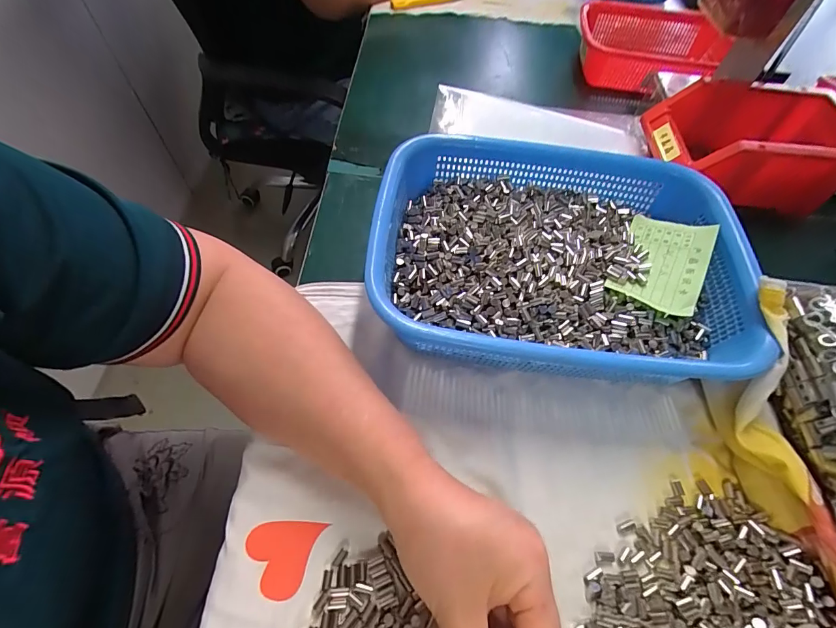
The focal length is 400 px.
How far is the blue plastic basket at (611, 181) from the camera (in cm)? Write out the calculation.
Endpoints: (368, 236), (758, 285)
Real size ≈ 32.5 cm
Size in pixels = sqrt((758 - 368)^2 + (285 - 236)^2) = 393 px
Distance from the camera = focal length * real size / size in pixels = 400 * 32.5 / 393 = 33.1 cm
